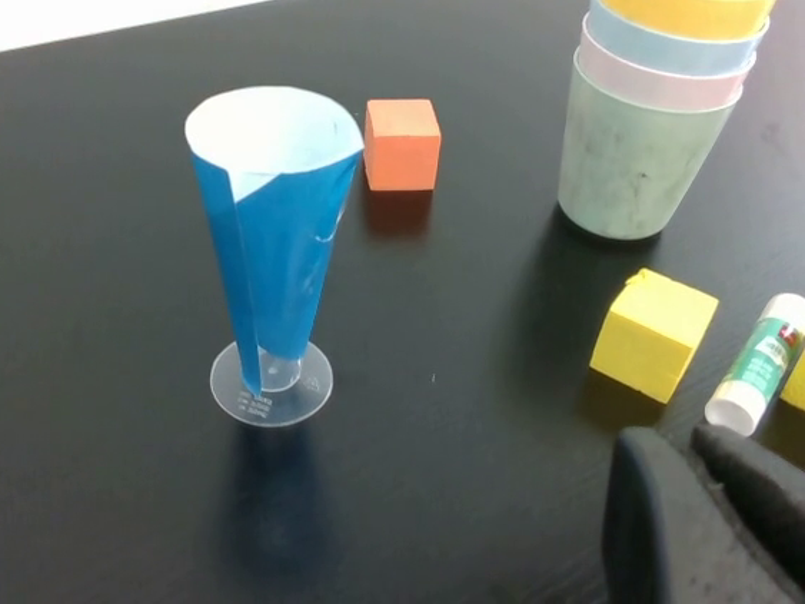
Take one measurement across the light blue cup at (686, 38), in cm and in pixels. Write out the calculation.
True size ≈ 7.3 cm
Endpoints: (590, 17), (751, 53)
Apparent size = √((751 − 590)² + (53 − 17)²) = 165 px
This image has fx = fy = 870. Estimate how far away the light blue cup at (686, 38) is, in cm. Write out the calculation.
Depth = focal length × true size ÷ apparent size = 870 × 7.3 ÷ 165 = 38.5 cm
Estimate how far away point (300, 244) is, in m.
0.302
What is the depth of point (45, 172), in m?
0.491
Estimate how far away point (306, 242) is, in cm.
30.3
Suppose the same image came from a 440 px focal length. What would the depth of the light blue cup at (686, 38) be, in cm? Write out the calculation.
Depth = focal length × true size ÷ apparent size = 440 × 7.3 ÷ 165 = 19.5 cm
